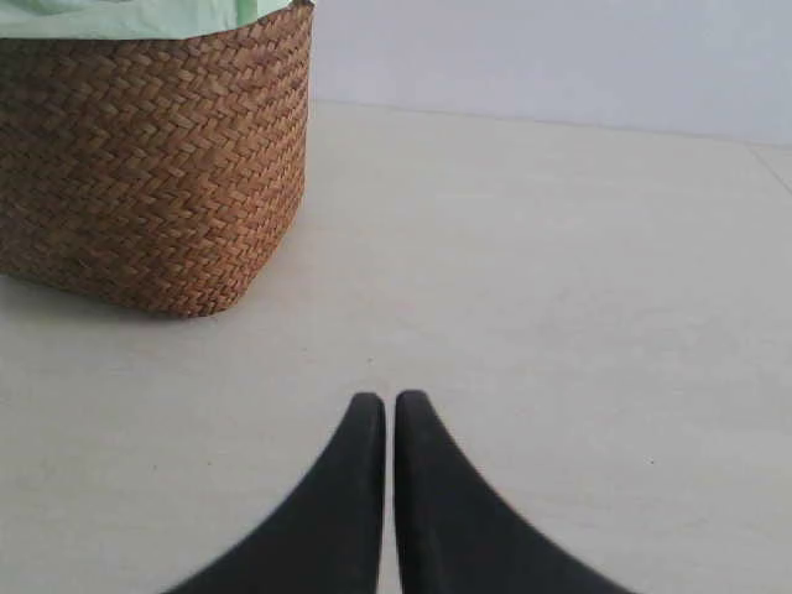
Question: From the gripper's perspective, how far above or below its aim is the brown woven wastebasket at column 149, row 161? I need it in meters.
Answer: up 0.019

Question: left or right of the gripper, the brown woven wastebasket at column 149, row 161?
Answer: left

Question: The brown woven wastebasket at column 149, row 161 — how far ahead of the fingertips along the approach axis? I need it in meters. Digits only.
Answer: 0.193

